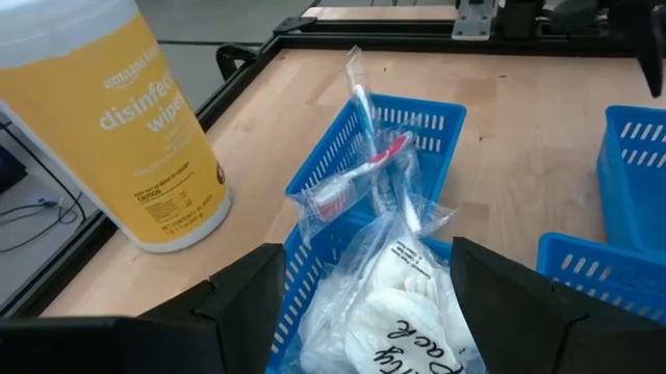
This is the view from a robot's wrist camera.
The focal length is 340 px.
tool tip to the red handle @ 377,159	18 cm
